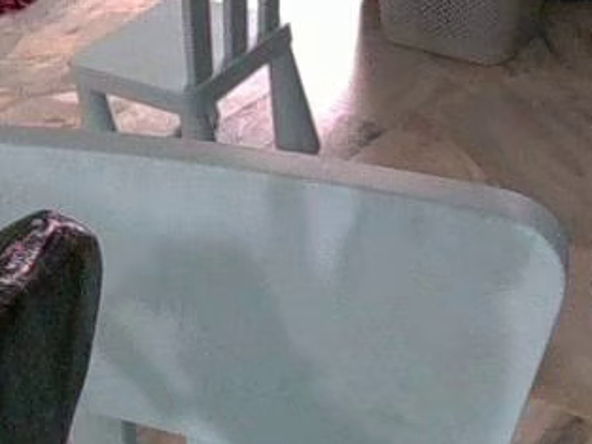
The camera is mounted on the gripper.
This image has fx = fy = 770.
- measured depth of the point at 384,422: 0.41 m.
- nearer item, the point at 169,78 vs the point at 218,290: The point at 218,290.
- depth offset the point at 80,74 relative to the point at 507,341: 0.86 m.
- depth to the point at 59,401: 0.09 m.
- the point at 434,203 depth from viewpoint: 0.34 m.
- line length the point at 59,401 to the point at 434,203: 0.27 m.
